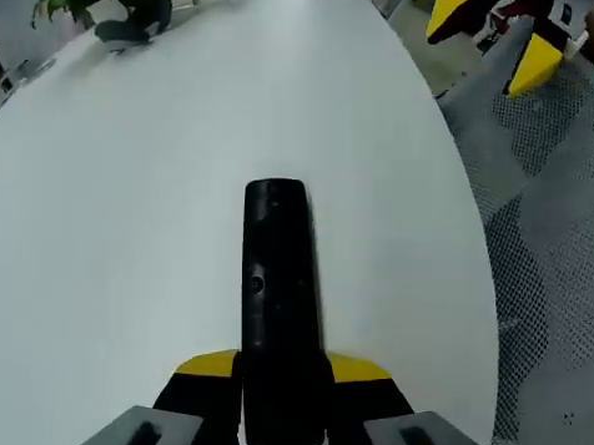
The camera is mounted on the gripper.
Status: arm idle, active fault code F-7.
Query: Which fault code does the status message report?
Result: The status message reports fault code F-7.
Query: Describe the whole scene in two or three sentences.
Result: A long, narrow black object lies on a white table with a curved edge, right in front of a gripper with black and yellow fingers. Part of a green plant shows at the top left. Grey mesh and some yellow and black pieces can be seen on the right.
Query: Find the distance between the white table located at [97, 224] and the camera. In cm, please.
Result: 17 cm
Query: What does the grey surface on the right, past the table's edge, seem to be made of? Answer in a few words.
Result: Woven mesh fabric
Query: Could you estimate how far the point at [106, 161] is from the camera? In cm, please.
Result: 20 cm
Query: How far does the camera sit from the long black remote located at [280, 299]? In cm, please.
Result: 12 cm
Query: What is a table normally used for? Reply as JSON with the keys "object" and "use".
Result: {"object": "table", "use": "holding things on a flat surface"}
